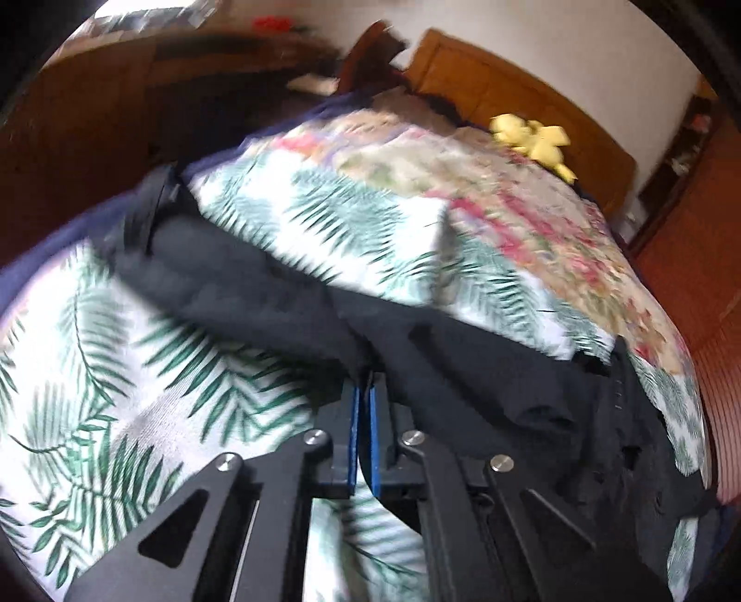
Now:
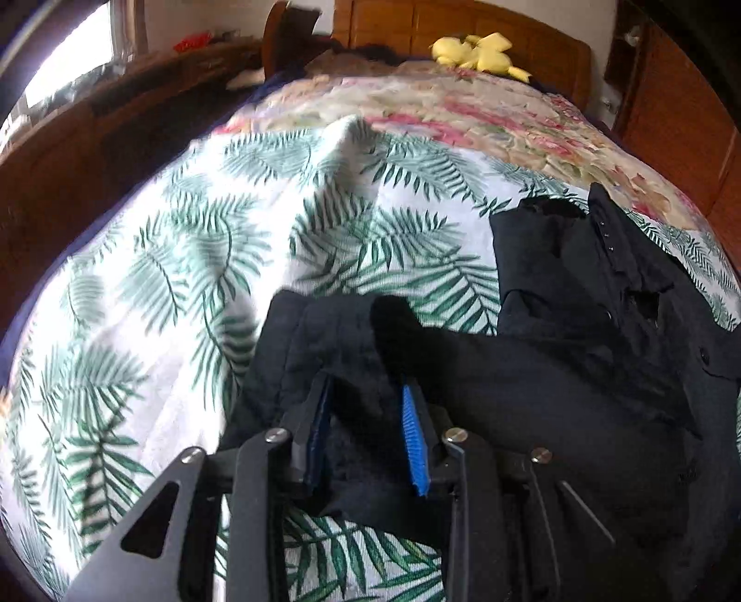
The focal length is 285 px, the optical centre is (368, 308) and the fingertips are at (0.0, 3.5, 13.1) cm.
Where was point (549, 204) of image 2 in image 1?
[589, 362]
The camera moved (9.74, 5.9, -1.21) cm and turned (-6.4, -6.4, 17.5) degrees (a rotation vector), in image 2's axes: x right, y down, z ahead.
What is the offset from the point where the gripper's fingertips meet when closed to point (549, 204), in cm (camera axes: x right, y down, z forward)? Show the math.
In image 1: (589, 362)
Lens distortion: too large to triangulate
Depth by eye ≈ 22.2 cm
Right of the camera ≈ 17.6 cm
Down from the camera ≈ -10.0 cm
Offset = (right, down, depth) − fingertips = (17.6, -10.0, 22.2) − (0.0, 3.5, 13.1) = (17.6, -13.5, 9.1) cm
Between the fingers? no
